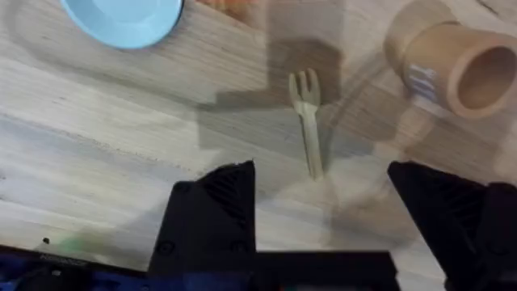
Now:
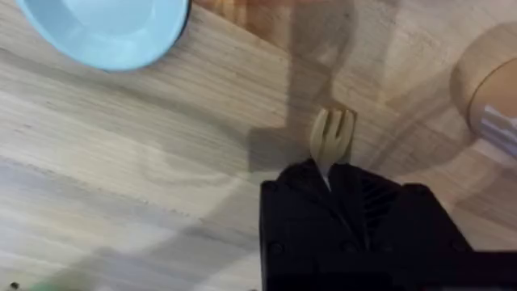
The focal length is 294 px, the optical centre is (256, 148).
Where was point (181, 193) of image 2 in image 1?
[183, 150]
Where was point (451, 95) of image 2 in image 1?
[387, 59]
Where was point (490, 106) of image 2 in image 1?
[414, 64]
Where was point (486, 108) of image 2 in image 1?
[411, 66]
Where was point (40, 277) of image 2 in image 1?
[69, 233]
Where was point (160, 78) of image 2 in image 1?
[163, 54]
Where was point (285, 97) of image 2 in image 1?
[259, 65]
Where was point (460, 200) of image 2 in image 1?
[406, 147]
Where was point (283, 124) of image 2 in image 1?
[259, 88]
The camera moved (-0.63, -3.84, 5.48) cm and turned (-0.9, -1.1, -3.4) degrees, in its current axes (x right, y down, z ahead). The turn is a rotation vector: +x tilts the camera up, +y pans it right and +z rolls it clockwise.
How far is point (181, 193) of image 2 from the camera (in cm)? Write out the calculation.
Same point in image 1: (183, 150)
Lens distortion: small
Without the rotation = (183, 150) rotated by (0.9, 1.1, 3.4) degrees = (189, 141)
Disparity in y = 141 - 193 = -52 px
Pixels from centre = 141 - 148 = -7 px
Depth = (focal length * move down - pixels from centre * move ahead) / disparity = (294 * (-3.84) - (-7) * 5.48) / (-52) = (-1128.96 - (-38.36)) / (-52) = -1090.6 / (-52) = 21.0 cm
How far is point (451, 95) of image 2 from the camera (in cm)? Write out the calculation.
Same point in image 1: (387, 59)
Lens distortion: small
Without the rotation = (387, 59) rotated by (0.9, 1.1, 3.4) degrees = (400, 61)
Disparity in x = 400 - 451 = -51 px
Pixels from centre = 400 - 256 = 144 px
Depth = (focal length * move right - pixels from centre * move ahead) / disparity = (294 * (-0.63) - 144 * 5.48) / (-51) = (-185.22 - 789.12) / (-51) = -974.34 / (-51) = 19.1 cm
